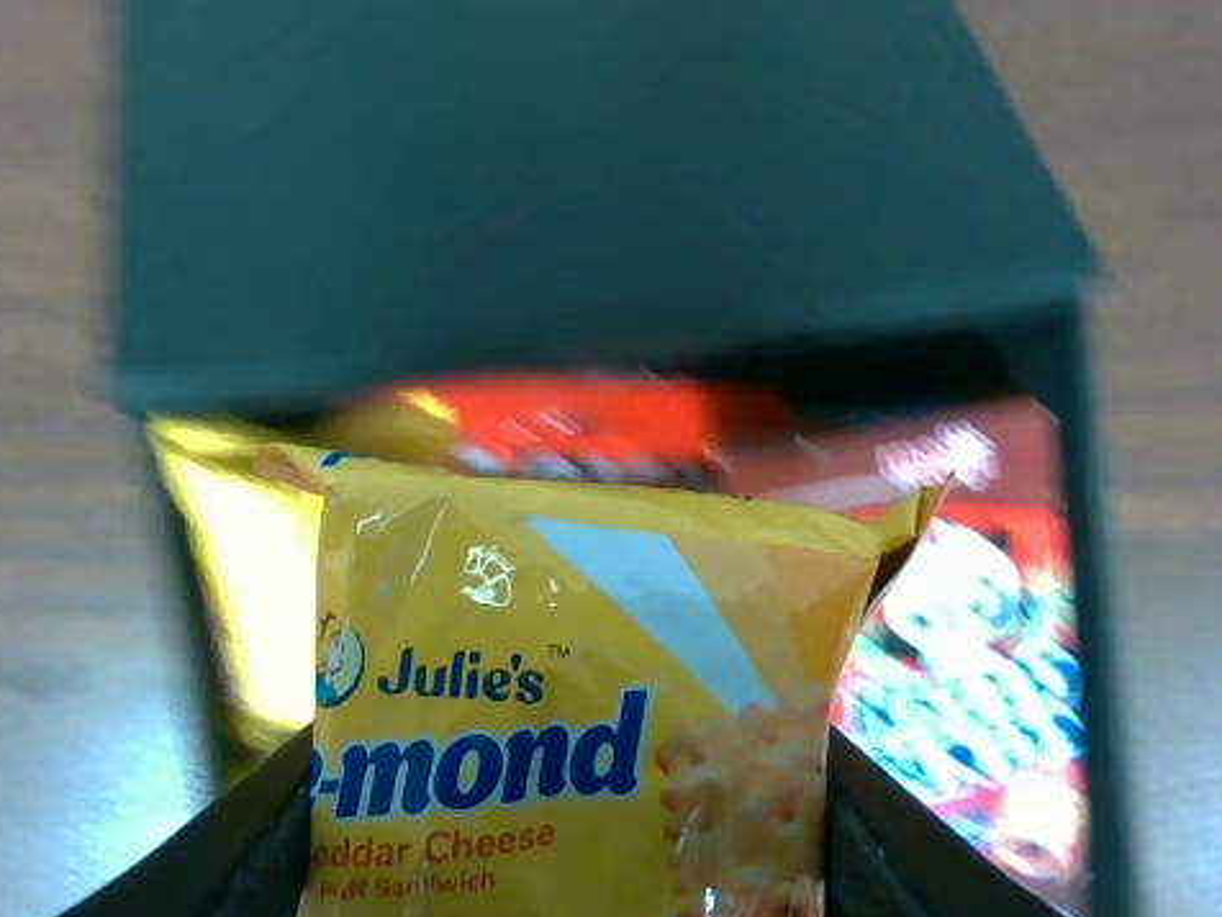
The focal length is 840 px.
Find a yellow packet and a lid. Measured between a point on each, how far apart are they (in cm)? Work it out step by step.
Yellow packet: at (589, 633), depth ≈ 7.9 cm
Lid: at (458, 183), depth ≈ 16.4 cm
Gap across the image ≈ 7.5 cm
Depth gap = 16.4 − 7.9 = 8.5 cm
Distance = √(gap across the image² + depth gap²) = √(7.5² + 8.5²) = 11.3 cm
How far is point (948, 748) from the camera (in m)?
0.173
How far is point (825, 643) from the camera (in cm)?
8.2
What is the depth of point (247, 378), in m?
0.144
